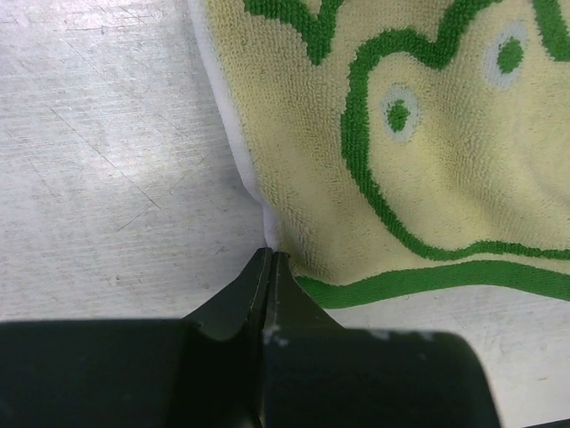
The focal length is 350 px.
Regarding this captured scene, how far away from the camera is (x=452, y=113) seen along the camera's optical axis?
0.13 metres

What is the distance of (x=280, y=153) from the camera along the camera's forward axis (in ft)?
0.41

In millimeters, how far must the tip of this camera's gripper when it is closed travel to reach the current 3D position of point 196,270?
33

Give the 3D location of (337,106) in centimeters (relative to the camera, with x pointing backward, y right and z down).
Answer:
(-12.1, 1.9, -3.8)

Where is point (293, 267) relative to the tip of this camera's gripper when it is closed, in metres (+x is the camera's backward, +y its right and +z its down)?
(-0.001, 0.009, 0.004)

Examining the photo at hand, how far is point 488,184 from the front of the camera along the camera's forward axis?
0.457ft

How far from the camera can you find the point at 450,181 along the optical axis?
0.462 feet

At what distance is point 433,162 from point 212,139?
0.09m

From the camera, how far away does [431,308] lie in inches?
7.20

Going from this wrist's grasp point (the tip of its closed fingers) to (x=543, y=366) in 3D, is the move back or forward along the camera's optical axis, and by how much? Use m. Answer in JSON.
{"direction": "forward", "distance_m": 0.074}

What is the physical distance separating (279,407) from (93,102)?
0.12 metres

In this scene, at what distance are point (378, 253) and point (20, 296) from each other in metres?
0.15

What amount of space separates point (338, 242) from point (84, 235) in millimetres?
101

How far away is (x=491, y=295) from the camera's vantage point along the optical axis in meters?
0.18

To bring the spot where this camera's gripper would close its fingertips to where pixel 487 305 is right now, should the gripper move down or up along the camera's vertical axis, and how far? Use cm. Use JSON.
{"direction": "down", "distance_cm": 3.0}

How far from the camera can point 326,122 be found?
0.404 ft

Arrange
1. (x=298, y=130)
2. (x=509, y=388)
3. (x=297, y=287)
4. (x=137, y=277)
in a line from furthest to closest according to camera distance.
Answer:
(x=509, y=388) → (x=137, y=277) → (x=298, y=130) → (x=297, y=287)

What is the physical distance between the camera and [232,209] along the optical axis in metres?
0.14

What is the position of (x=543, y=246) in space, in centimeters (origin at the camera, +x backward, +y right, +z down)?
(-15.9, 12.0, 1.3)

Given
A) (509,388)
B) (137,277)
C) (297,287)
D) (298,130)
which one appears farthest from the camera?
(509,388)

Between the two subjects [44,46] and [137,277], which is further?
[137,277]

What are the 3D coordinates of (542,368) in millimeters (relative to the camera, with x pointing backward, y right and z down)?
(-224, 168, 97)

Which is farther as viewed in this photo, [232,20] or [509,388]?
[509,388]

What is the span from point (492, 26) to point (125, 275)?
16.3 cm

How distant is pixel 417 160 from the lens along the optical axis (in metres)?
0.13

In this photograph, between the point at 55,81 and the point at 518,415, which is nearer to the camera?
the point at 55,81

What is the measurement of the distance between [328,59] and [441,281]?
0.12 meters
